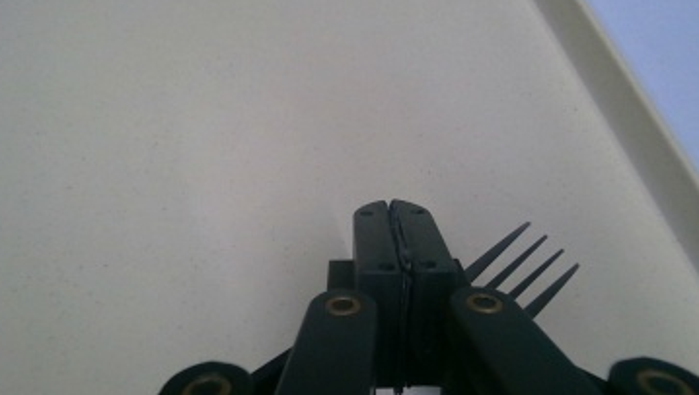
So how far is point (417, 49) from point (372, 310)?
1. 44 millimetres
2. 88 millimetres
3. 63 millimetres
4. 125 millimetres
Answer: 4.
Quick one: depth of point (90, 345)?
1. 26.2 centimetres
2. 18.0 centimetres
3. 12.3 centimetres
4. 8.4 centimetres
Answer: 3.
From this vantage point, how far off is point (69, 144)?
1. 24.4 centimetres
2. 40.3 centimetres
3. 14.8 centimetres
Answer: 3.
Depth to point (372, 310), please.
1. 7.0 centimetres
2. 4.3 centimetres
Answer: 1.
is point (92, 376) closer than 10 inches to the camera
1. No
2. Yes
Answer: 2.
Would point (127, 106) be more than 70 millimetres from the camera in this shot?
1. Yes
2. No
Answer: 1.
